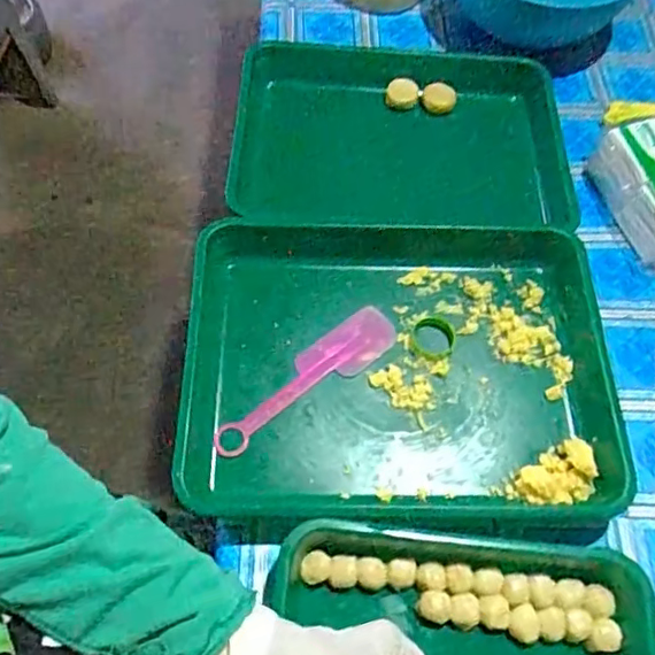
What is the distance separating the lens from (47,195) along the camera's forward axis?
56.90 inches

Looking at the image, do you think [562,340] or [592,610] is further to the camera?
[562,340]

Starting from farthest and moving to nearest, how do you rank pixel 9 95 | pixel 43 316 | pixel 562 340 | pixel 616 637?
pixel 9 95, pixel 43 316, pixel 562 340, pixel 616 637

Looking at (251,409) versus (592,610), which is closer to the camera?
(592,610)

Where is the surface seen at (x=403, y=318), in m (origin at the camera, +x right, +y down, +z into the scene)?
(0.071, -0.008, 0.599)

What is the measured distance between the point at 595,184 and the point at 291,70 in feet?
1.225

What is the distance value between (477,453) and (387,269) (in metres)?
0.192

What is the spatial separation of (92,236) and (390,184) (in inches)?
36.15

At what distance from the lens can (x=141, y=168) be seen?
5.329 ft

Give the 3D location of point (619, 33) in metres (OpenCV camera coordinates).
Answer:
(0.371, -0.372, 0.816)

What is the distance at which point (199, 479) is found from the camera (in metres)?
0.504

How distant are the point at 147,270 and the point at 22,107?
0.548m

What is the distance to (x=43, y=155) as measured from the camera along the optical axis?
1492 mm

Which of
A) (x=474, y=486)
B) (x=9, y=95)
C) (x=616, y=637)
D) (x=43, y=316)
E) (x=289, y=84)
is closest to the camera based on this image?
(x=616, y=637)

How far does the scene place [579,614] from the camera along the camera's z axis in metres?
0.480

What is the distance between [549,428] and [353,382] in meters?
0.173

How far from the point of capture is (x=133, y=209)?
61.21 inches

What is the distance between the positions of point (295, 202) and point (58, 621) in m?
0.608

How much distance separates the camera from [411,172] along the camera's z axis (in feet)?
2.643

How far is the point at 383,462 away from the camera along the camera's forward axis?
1.765 feet

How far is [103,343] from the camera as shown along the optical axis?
145.3cm

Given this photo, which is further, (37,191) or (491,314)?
(37,191)

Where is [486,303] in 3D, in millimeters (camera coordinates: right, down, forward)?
(150, -22, 607)
